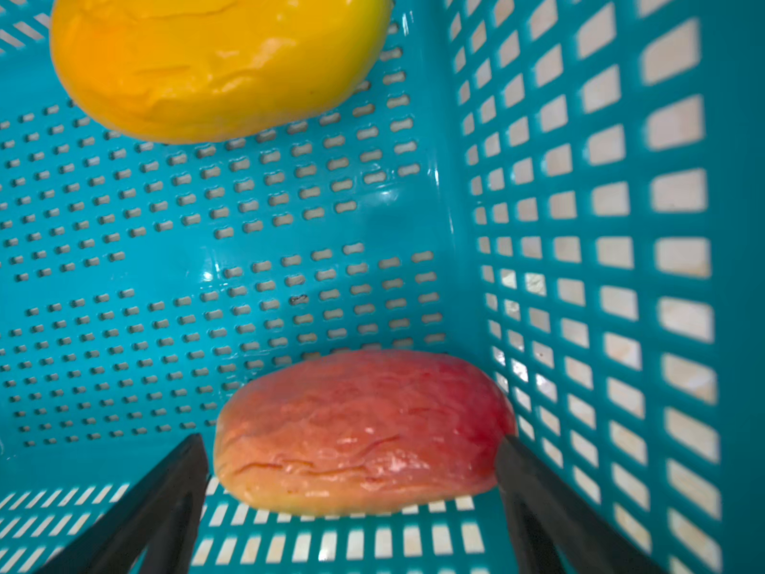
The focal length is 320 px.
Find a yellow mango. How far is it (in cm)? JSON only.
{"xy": [216, 65], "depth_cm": 9.5}
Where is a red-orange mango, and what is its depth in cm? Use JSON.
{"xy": [361, 427], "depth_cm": 10.7}
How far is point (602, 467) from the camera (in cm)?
9.6
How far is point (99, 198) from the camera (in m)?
0.164
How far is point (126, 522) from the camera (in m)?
0.060
